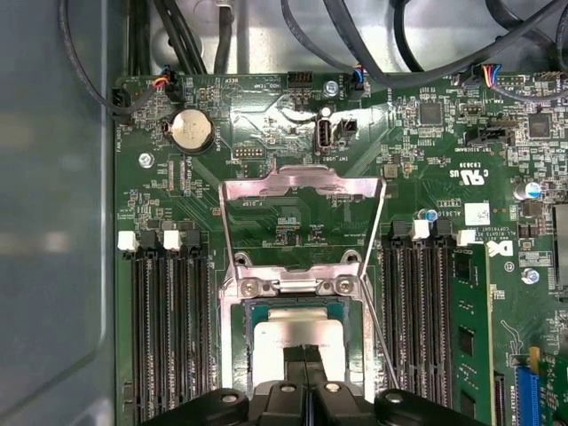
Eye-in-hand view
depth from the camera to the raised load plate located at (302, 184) Maybe 177 millimeters.
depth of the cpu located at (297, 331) Maybe 168 millimeters.
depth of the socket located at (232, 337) Maybe 172 millimeters.
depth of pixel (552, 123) Maybe 184 millimeters.
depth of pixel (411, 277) Maybe 175 millimeters.
